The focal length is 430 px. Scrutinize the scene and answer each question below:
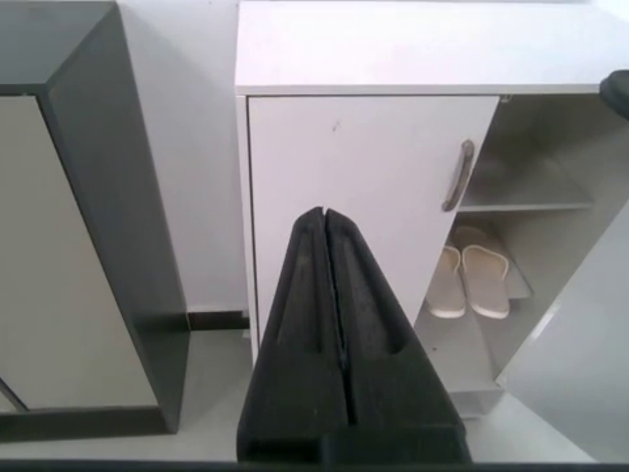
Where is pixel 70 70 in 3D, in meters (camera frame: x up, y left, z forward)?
(0.148, 0.219, 0.375)

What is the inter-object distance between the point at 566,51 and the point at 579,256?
0.857 ft

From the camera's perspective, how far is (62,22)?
1.435ft

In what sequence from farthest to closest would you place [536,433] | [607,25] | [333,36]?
[536,433], [607,25], [333,36]

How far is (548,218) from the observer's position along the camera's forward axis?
65.4 cm

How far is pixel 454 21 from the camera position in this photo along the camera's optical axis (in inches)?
20.37

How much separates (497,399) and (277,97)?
2.389 feet

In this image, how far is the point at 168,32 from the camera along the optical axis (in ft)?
1.775

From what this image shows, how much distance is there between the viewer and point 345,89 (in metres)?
0.351

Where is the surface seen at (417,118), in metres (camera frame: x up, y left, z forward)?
(0.100, -0.086, 0.379)

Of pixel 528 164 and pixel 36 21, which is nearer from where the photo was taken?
pixel 36 21

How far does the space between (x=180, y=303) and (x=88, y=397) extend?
9.31 inches

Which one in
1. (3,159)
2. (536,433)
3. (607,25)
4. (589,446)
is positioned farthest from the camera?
(536,433)

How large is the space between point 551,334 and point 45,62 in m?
0.707

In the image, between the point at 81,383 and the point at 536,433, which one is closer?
the point at 81,383

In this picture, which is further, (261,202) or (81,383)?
(81,383)

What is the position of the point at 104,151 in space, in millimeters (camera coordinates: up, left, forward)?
(91, 227, 454)

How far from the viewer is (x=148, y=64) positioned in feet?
1.856

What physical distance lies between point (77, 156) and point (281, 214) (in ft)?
0.644

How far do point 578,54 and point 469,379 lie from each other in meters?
0.559

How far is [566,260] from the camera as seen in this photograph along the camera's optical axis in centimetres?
60.6

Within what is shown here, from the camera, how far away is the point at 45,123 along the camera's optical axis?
34.5cm

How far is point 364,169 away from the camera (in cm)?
41.1
